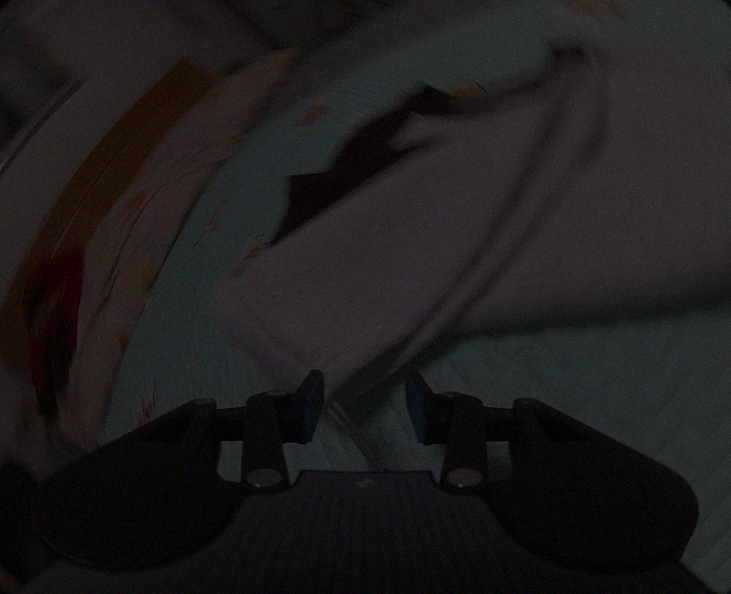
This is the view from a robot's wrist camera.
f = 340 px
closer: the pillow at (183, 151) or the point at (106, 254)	The point at (106, 254).
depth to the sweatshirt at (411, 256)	189 mm.
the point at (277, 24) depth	1779 mm.
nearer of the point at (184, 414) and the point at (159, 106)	The point at (184, 414).
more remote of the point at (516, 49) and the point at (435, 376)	The point at (516, 49).
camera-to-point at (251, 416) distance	79 mm.
